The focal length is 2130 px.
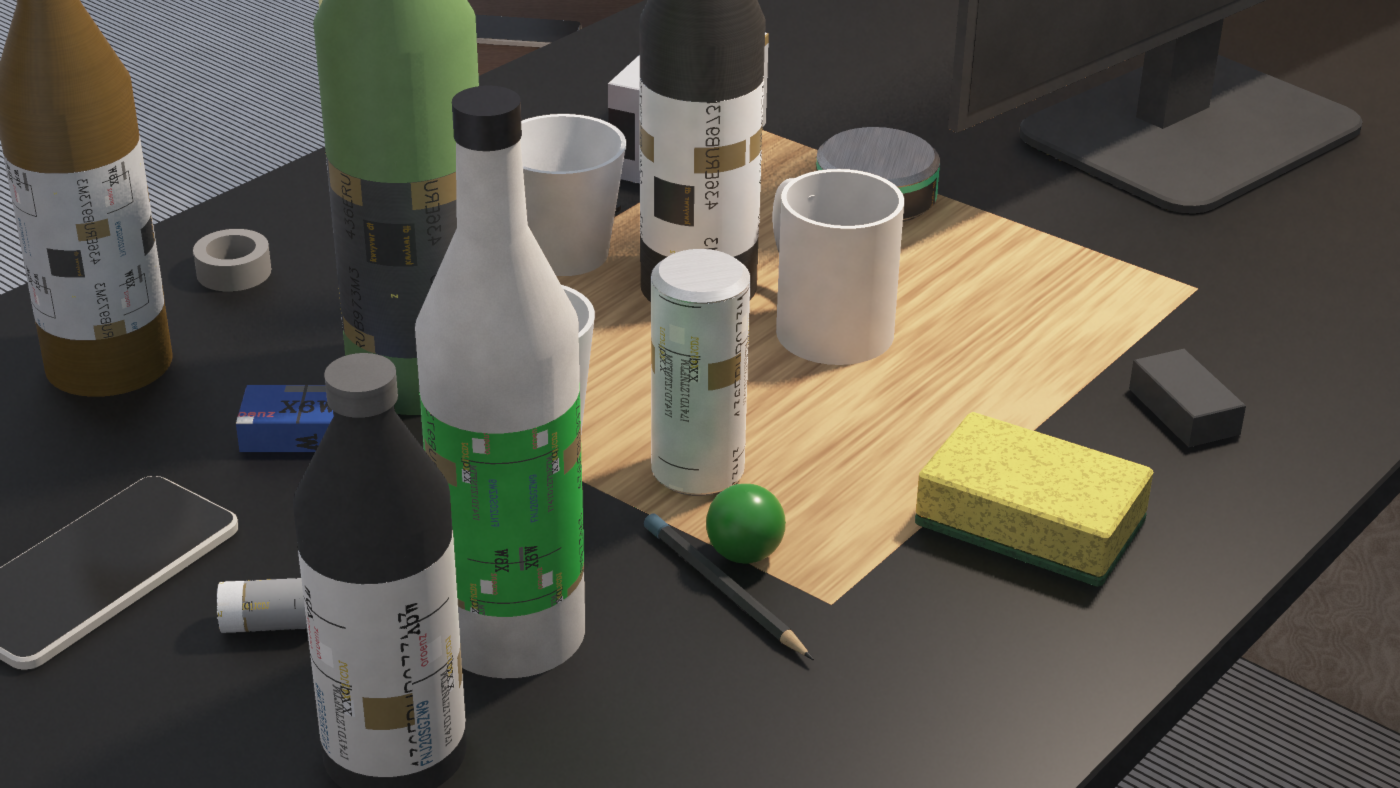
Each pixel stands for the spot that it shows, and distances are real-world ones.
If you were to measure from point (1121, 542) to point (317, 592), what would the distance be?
445mm

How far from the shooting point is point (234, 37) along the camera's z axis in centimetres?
380.9

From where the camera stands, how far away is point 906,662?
1.080 m

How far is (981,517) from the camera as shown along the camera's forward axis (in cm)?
114.7

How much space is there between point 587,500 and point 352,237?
0.654 feet

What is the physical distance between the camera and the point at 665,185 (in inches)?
51.46

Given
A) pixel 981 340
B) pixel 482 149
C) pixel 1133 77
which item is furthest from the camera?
pixel 1133 77

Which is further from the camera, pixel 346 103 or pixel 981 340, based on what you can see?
pixel 981 340

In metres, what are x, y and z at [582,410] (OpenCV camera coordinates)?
(-0.066, 0.009, 1.190)

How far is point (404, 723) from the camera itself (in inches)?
38.18

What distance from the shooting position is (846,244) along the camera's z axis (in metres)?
1.259

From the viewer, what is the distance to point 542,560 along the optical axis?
1.031 metres

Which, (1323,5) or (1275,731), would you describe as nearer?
(1323,5)

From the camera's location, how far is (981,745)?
3.379 ft

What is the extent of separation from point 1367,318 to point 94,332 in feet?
2.591

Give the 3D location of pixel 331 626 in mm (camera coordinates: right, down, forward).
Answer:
(-163, 103, 941)

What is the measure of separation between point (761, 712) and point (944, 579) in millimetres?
145
